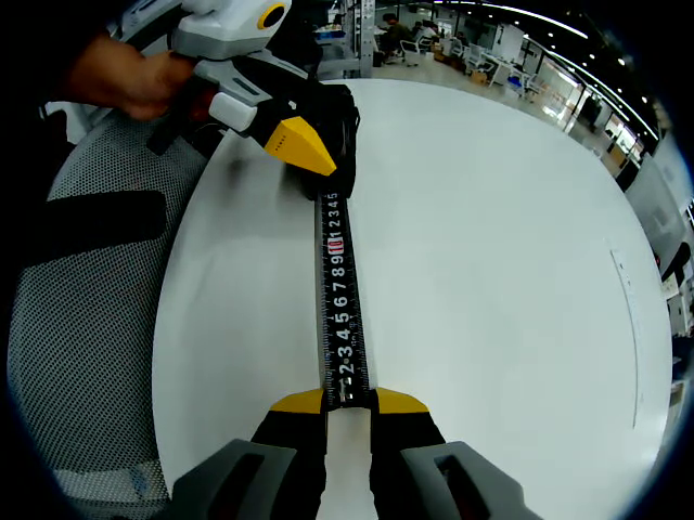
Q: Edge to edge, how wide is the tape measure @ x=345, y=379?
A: 2.1 centimeters
